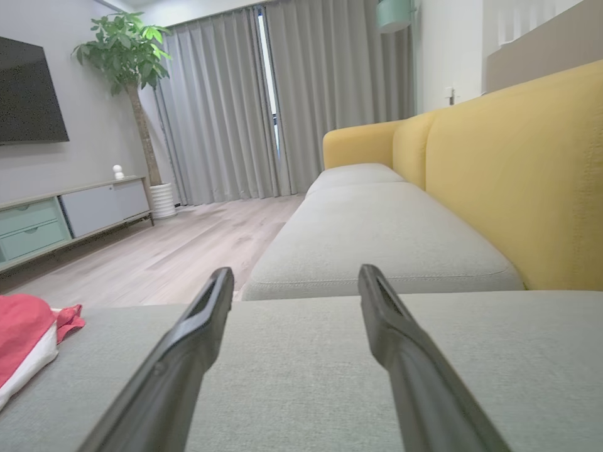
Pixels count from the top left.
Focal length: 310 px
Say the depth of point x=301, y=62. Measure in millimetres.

3418 mm.

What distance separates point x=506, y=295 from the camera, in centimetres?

42.7 cm.

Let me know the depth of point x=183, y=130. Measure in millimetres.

3775 mm.

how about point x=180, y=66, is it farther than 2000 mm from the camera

Yes.

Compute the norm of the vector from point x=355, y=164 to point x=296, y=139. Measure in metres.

1.104 m.

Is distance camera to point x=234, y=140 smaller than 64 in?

No.

